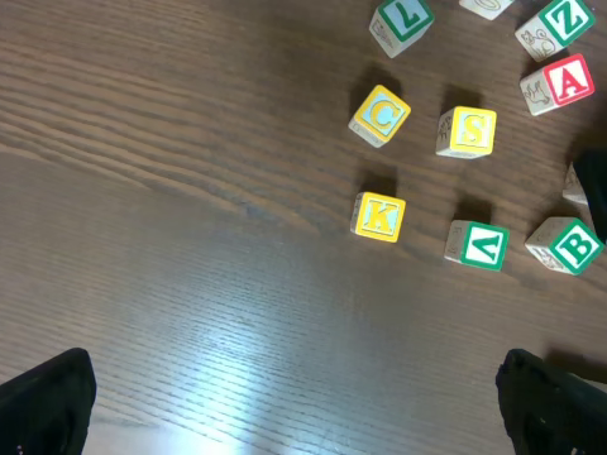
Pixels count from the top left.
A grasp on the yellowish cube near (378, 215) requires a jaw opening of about 3.3 centimetres.
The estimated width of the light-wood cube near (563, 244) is 4.1 centimetres.
